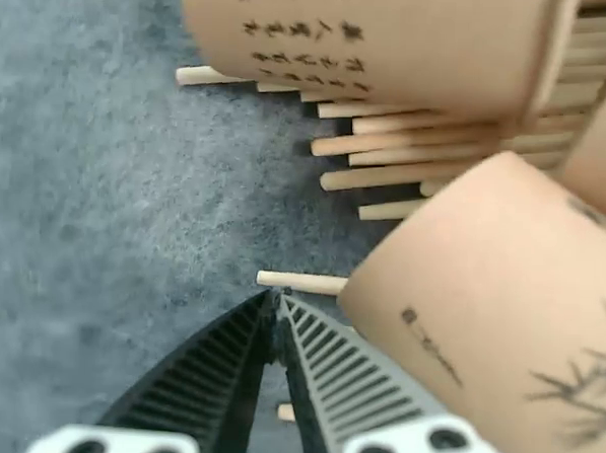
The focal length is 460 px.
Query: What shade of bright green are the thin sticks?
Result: They aren't green; they're pale wood-coloured.
Query: How far from the camera would you say pixel 56,97 is, in inches?
Result: 6.6 in
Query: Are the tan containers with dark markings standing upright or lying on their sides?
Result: Lying on their sides
Query: I'd like the distance from the camera to pixel 188,72. (in inches)
Result: 6.2 in
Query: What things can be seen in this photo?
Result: Thin wooden sticks, tan containers with dark markings, a grey surface and a black-and-white gripper.
Query: How far back from the lens is the chopsticks at pixel 415,147, in inches?
Result: 5.7 in
